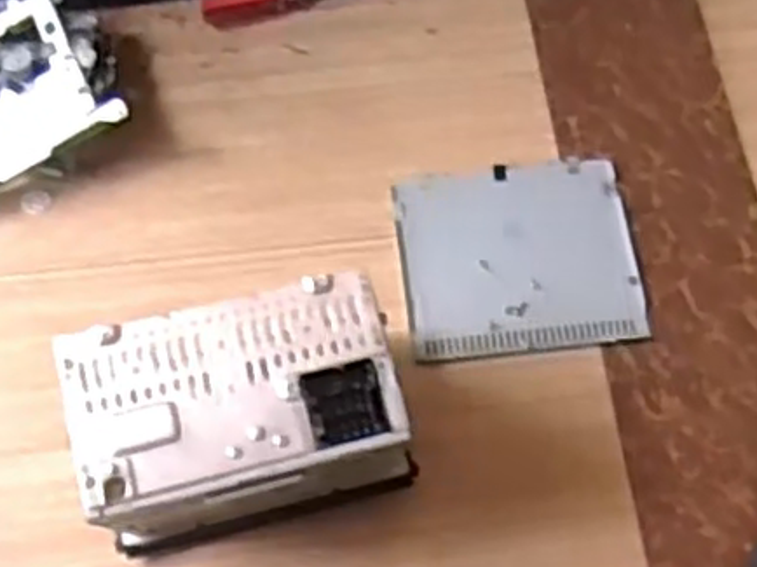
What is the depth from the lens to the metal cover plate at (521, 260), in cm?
84.0
